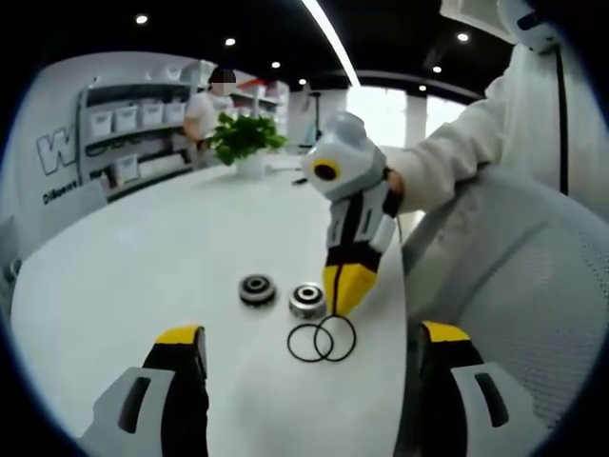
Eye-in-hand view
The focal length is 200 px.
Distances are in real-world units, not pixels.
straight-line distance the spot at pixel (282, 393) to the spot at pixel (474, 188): 13.5 inches.
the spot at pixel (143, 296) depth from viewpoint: 7.7 inches.
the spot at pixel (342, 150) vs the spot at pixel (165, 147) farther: The spot at pixel (165, 147).
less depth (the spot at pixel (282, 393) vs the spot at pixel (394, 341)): The spot at pixel (282, 393).
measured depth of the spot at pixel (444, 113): 133.6 inches.
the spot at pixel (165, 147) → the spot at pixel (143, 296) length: 109.1 inches.
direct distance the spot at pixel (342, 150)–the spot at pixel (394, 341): 7.6 inches.
